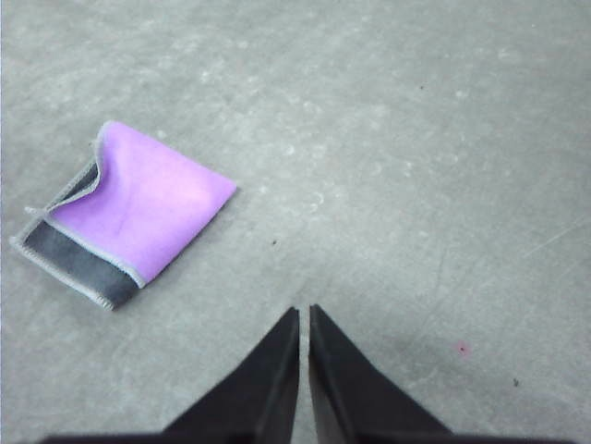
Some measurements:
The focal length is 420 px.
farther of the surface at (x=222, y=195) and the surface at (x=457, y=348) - the surface at (x=222, y=195)
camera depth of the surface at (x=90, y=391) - 0.278 m
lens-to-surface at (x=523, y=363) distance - 0.282 m
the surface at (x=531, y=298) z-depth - 0.308 m
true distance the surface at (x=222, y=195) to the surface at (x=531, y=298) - 0.251 m
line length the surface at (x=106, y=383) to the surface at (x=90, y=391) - 0.011 m
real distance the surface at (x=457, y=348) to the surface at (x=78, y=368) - 0.260 m
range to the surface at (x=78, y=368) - 0.286 m
